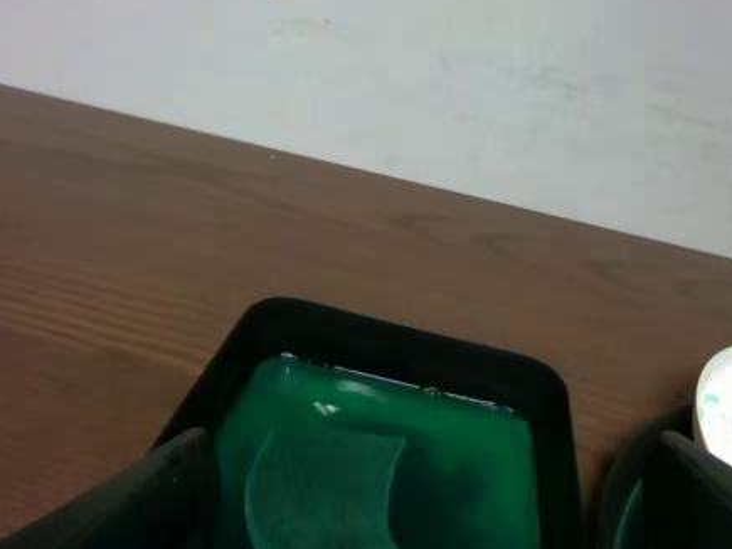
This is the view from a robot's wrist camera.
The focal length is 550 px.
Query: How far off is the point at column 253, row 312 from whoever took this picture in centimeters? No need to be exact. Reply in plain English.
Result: Maybe 32 cm.
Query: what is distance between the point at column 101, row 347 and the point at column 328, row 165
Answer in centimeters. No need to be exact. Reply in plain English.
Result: Somewhere around 33 cm.
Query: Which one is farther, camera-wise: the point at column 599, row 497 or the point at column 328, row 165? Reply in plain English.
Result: The point at column 328, row 165 is the more distant one.
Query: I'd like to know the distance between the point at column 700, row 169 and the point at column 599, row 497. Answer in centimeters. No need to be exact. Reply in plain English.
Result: 41 cm
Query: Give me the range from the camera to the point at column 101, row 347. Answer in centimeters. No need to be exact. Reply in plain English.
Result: Approximately 33 cm.
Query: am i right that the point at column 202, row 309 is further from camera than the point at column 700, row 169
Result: no
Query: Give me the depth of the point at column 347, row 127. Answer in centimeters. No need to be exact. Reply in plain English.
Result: It's roughly 59 cm from the lens.
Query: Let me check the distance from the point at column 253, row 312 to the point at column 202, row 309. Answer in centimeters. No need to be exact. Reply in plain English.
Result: The distance is about 7 cm.
